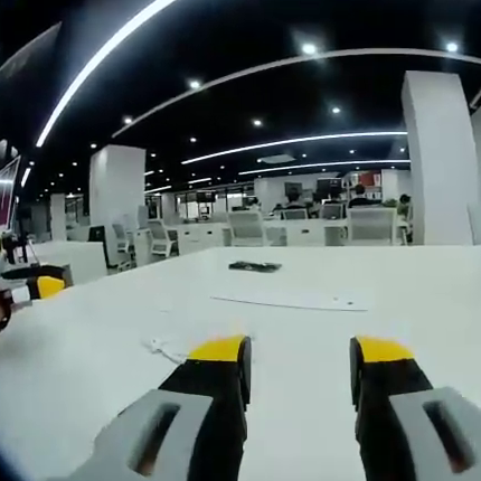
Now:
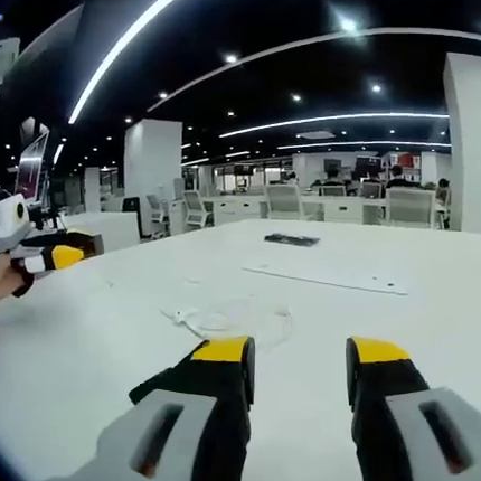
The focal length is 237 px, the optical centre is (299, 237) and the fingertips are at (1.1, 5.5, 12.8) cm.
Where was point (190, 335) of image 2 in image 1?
[167, 360]
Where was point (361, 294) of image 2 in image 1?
[325, 315]
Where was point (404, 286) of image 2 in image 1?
[365, 304]
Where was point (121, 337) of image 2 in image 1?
[102, 366]
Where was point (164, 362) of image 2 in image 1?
[146, 386]
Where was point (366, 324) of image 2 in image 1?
[330, 341]
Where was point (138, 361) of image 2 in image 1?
[117, 390]
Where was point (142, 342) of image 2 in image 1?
[122, 370]
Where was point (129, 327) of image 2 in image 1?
[108, 356]
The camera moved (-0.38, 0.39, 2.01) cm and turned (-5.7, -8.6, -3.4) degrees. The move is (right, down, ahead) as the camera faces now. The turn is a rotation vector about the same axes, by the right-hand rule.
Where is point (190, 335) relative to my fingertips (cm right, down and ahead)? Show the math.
In image 1: (167, 360)
Lens distortion: too large to triangulate
Estimated depth ≈ 21.7 cm
Right of the camera ≈ -11.6 cm
Down from the camera ≈ 10.4 cm
Offset = (right, down, depth) − fingertips = (-11.6, 10.4, 21.7) − (1.1, 5.5, 12.8) = (-12.7, 4.9, 8.9) cm
Between the fingers? no
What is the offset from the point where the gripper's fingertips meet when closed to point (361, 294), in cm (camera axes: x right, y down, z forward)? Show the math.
In image 1: (325, 315)
Lens distortion: small
Corrected for the turn = (325, 315) rotated by (5.7, 8.6, 3.4) degrees = (357, 294)
Disparity in x = 357 − 361 = -4 px, too small to triangulate
Estimated depth ≈ 32.0 cm
Right of the camera ≈ 8.8 cm
Down from the camera ≈ 8.1 cm
Offset = (right, down, depth) − fingertips = (8.8, 8.1, 32.0) − (1.1, 5.5, 12.8) = (7.7, 2.6, 19.2) cm
Between the fingers? no
